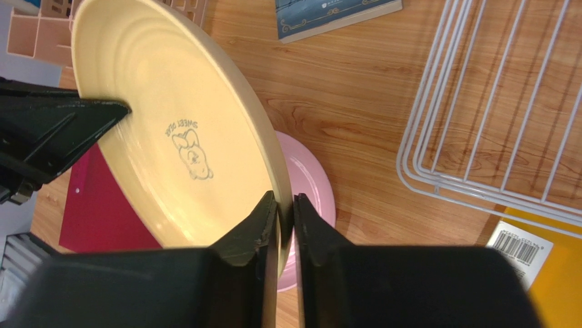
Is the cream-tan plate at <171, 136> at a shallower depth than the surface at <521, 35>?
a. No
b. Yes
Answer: b. Yes
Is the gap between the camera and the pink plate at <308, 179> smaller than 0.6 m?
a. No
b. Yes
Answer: b. Yes
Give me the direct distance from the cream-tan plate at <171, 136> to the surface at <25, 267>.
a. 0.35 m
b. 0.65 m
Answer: b. 0.65 m
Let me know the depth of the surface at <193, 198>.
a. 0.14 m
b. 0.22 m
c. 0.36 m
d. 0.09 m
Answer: b. 0.22 m
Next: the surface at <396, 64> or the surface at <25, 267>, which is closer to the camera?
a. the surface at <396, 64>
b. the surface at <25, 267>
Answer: a. the surface at <396, 64>
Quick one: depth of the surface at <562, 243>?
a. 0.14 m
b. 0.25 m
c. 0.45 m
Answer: b. 0.25 m
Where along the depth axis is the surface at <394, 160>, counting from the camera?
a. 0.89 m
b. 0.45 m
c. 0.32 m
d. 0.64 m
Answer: c. 0.32 m
